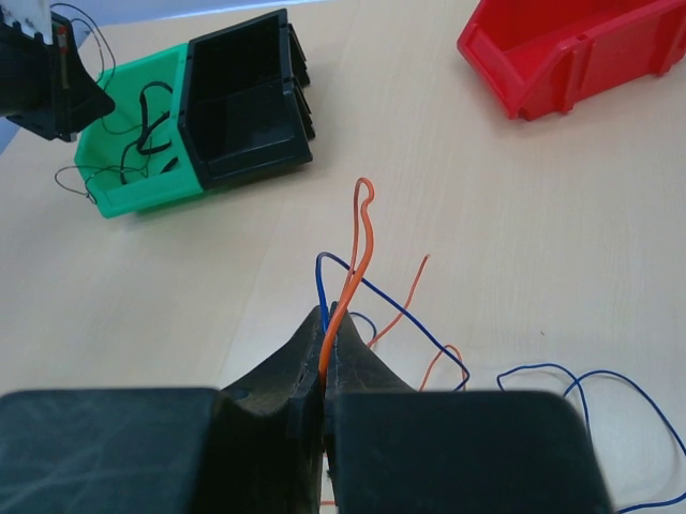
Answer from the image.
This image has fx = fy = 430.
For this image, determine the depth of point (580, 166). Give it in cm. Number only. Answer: 36.0
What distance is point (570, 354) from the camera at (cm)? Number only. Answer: 29.5
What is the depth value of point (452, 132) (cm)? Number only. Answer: 41.4
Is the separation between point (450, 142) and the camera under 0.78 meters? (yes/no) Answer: Yes.
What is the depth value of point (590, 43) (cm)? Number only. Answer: 32.4
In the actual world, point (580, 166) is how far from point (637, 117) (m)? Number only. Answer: 0.071
